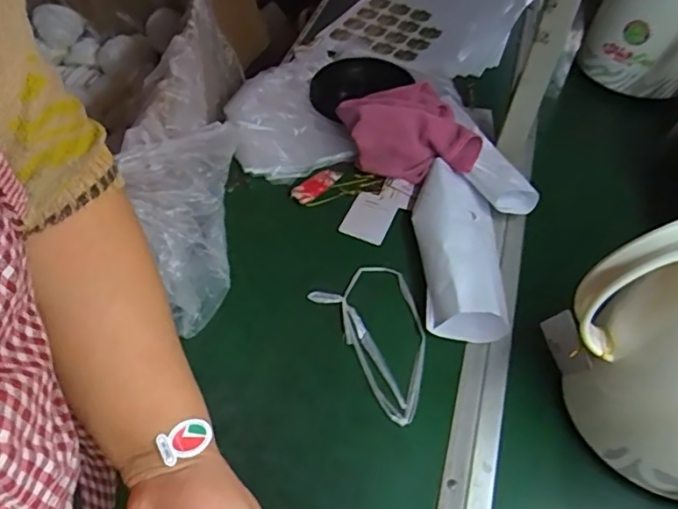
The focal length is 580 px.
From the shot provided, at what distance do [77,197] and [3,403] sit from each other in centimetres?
14.6

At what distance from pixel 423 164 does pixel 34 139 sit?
1.556 ft

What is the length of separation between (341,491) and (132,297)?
25.3cm

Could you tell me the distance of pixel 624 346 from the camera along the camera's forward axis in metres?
0.450

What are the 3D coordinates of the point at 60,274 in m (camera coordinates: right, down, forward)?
(-0.159, 0.011, 0.319)

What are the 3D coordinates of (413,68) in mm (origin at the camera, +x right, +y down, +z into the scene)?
(107, -268, 845)

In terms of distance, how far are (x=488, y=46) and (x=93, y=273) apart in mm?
787

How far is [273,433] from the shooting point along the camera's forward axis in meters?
0.498

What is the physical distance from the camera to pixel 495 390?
53.5cm

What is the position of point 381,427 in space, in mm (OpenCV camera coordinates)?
(36, 151, 505)

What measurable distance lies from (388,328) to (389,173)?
0.690 ft

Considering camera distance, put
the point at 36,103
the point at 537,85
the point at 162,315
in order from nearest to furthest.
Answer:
1. the point at 36,103
2. the point at 162,315
3. the point at 537,85

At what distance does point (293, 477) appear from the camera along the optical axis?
1.588 ft

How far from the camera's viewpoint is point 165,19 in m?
1.017

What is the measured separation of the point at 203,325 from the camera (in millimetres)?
539

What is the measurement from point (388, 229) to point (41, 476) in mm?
472

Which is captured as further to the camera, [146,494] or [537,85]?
[537,85]

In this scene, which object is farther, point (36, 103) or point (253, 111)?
point (253, 111)

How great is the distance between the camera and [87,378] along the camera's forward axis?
31.9cm

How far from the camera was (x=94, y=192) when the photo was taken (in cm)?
33.3

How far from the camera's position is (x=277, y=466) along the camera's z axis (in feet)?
1.600

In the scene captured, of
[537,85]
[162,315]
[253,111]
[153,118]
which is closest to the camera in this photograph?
[162,315]

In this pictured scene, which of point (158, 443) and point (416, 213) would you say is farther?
point (416, 213)
